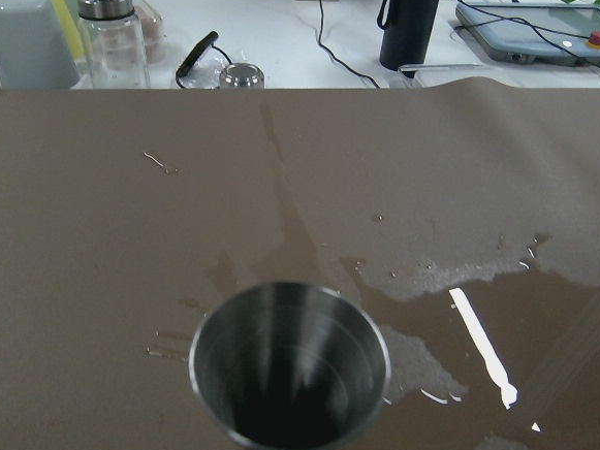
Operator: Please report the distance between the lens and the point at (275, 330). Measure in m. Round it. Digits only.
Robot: 0.14
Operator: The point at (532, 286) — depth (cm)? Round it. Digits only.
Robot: 29
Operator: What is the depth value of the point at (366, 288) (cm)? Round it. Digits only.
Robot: 28
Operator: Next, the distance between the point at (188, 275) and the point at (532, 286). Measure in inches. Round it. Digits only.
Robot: 8
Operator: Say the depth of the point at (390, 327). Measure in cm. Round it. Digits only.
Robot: 26
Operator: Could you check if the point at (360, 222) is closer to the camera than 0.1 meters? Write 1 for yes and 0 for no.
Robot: 0
